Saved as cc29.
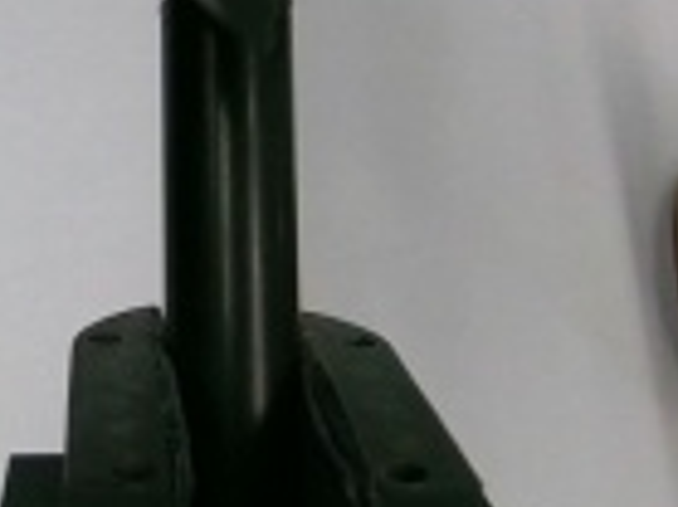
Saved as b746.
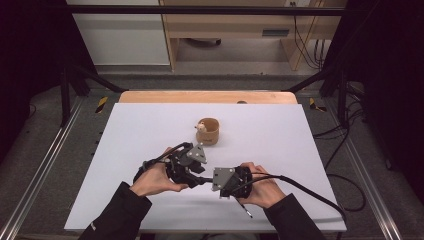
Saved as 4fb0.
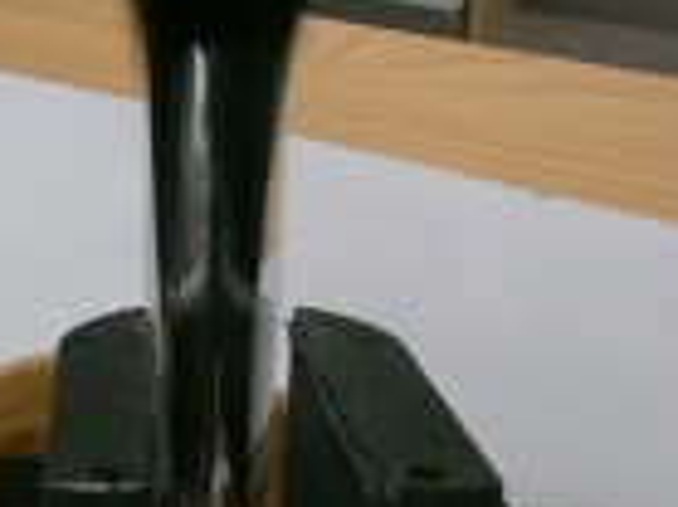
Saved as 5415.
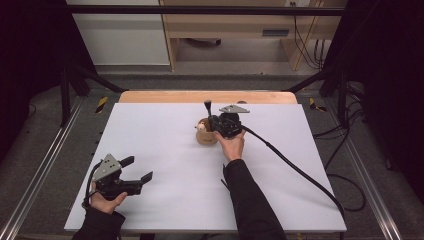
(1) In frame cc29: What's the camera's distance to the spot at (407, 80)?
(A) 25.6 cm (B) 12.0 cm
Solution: A
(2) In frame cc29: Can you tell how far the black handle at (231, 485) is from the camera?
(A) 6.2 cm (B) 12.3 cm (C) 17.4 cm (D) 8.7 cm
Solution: D
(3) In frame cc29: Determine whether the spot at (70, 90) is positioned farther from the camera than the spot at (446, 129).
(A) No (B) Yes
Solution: A
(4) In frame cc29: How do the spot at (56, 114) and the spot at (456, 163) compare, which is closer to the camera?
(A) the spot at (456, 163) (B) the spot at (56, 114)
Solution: B
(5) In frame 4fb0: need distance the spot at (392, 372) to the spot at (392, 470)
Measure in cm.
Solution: 1.9 cm
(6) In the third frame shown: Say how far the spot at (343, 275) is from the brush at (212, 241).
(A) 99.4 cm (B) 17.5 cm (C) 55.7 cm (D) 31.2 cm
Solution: B
